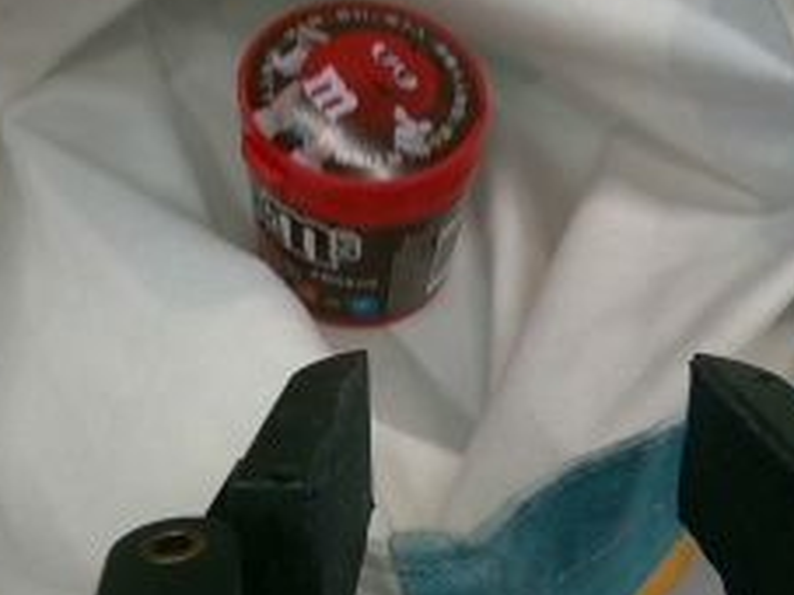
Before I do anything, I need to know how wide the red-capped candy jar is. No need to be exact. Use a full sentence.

Width-wise, the red-capped candy jar comes in at 6 centimeters.

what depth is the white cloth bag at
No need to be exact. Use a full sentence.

The scene depth at the white cloth bag is 20 centimeters.

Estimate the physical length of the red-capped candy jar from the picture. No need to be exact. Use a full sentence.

Lengthwise, the red-capped candy jar comes in at around 9 centimeters.

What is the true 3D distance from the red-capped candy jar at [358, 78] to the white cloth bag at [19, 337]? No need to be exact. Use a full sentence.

Measured point to point, the red-capped candy jar at [358, 78] and the white cloth bag at [19, 337] are 11 centimeters apart.

